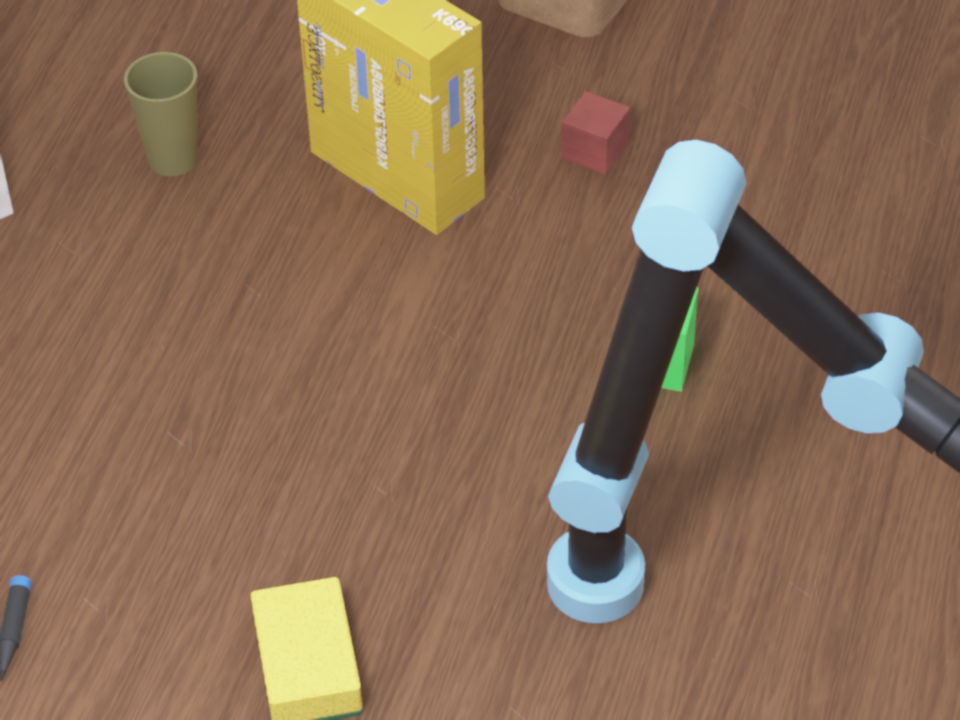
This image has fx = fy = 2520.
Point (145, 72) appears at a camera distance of 2.36 m.
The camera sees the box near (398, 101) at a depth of 2.25 m.
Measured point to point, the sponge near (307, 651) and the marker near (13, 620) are 0.25 m apart.
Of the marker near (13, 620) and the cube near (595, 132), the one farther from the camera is the cube.
